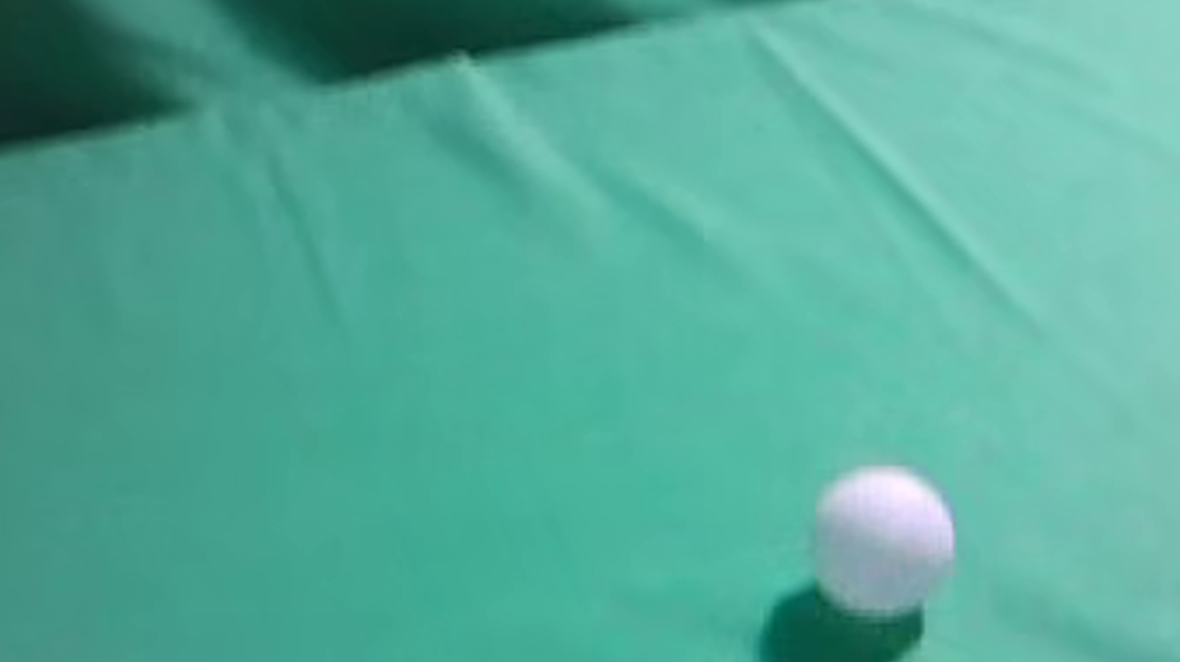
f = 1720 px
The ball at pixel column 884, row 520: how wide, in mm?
~36 mm
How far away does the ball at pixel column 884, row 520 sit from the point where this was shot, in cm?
~45.0 cm
